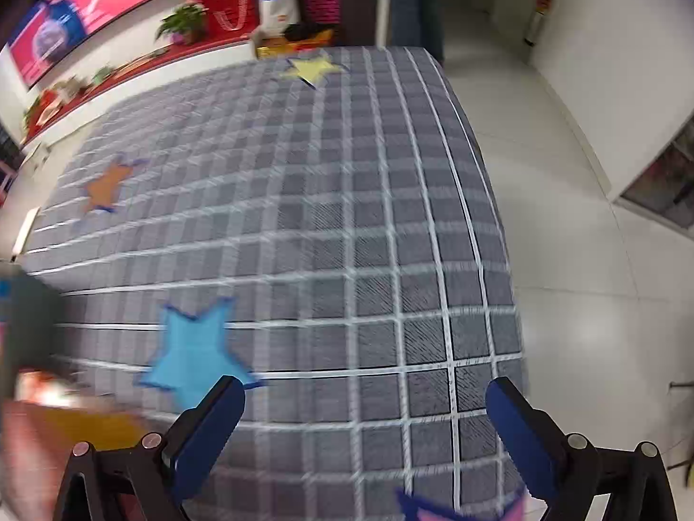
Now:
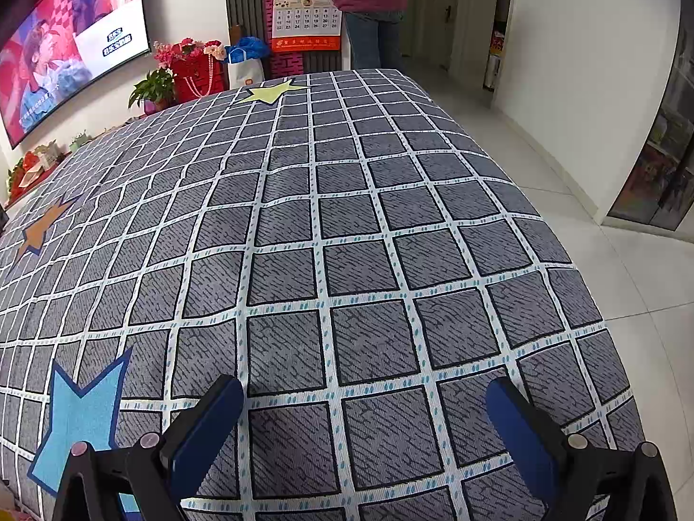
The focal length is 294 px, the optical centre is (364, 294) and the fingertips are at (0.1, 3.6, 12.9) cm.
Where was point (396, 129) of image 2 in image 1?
[411, 131]
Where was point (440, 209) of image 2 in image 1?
[426, 210]
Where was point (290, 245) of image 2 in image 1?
[330, 231]
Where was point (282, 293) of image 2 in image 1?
[325, 263]
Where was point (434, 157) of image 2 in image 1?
[433, 164]
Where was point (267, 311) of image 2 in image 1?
[316, 274]
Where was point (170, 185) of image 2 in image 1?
[233, 167]
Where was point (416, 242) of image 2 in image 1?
[406, 234]
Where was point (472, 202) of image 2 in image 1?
[449, 209]
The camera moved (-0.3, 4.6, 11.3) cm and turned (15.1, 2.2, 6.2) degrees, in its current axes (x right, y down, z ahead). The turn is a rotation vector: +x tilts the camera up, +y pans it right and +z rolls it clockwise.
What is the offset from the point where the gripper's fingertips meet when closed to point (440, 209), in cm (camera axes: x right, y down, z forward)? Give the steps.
In image 1: (426, 210)
Lens distortion: small
Without the rotation = (426, 210) rotated by (-15.1, -2.2, -6.2) degrees = (407, 285)
Shift in y = 285 - 209 = 76 px
Pixels from centre = 285 - 294 = -9 px
Depth = (focal length * move down - pixels from centre * move ahead) / shift = (294 * 4.6 - (-9) * 11.3) / 76 = (1352.4 - (-101.7)) / 76 = 1454.1 / 76 = 19.1 cm
Right of the camera: about 5.2 cm
Down from the camera: about -5.9 cm
Offset = (right, down, depth) - fingertips = (5.2, -5.9, 19.1) - (0.1, 3.6, 12.9) = (5.1, -9.5, 6.2) cm
Between the fingers? no
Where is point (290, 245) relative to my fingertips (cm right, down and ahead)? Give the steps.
In image 1: (330, 231)
Lens distortion: small
Without the rotation = (330, 231) rotated by (-15.1, -2.2, -6.2) degrees = (317, 314)
Shift in y = 314 - 245 = 69 px
Pixels from centre = 314 - 294 = 20 px
Depth = (focal length * move down - pixels from centre * move ahead) / shift = (294 * 4.6 - 20 * 11.3) / 69 = (1352.4 - 226) / 69 = 1126.4 / 69 = 16.3 cm
Right of the camera: about -4.2 cm
Down from the camera: about -2.8 cm
Offset = (right, down, depth) - fingertips = (-4.2, -2.8, 16.3) - (0.1, 3.6, 12.9) = (-4.3, -6.4, 3.4) cm
Between the fingers? no
